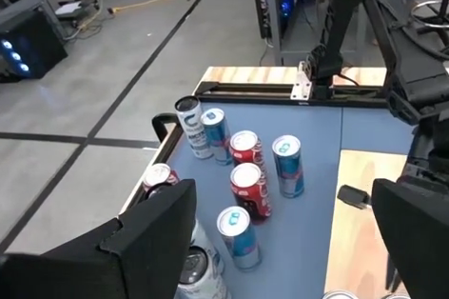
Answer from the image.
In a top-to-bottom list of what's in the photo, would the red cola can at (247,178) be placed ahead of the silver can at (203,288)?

Yes

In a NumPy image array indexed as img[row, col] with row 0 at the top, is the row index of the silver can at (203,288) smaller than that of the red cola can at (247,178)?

No

